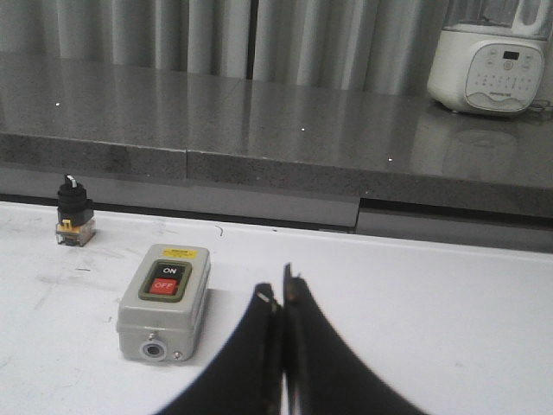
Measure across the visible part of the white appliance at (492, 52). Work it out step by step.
Actual span: about 20.2 cm
Opposite edges: (438, 42), (543, 63)
Span in pixels = sqrt((543 - 438)^2 + (63 - 42)^2) = 107 px
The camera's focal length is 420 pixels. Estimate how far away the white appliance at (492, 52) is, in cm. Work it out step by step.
Distance = focal length * actual span / span in pixels = 420 * 20.2 / 107 = 79.3 cm
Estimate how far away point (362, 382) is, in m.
0.069
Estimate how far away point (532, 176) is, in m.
0.554
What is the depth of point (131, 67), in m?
1.077
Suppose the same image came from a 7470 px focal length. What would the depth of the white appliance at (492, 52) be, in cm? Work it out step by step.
Distance = focal length * actual span / span in pixels = 7470 * 20.2 / 107 = 1410.2 cm
